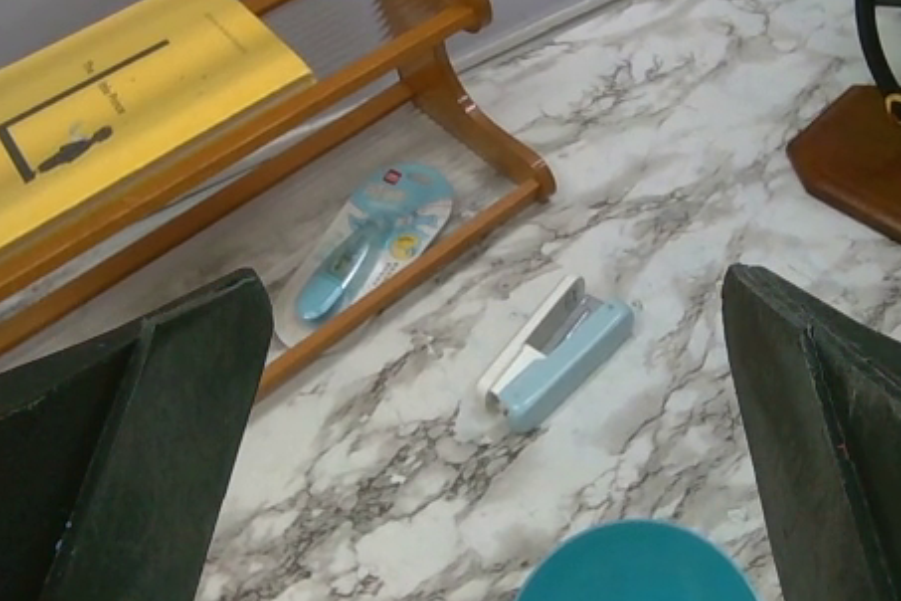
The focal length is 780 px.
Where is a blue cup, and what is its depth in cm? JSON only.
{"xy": [637, 586], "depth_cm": 27.2}
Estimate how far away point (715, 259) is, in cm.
53.1
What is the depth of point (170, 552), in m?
0.107
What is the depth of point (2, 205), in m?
0.405
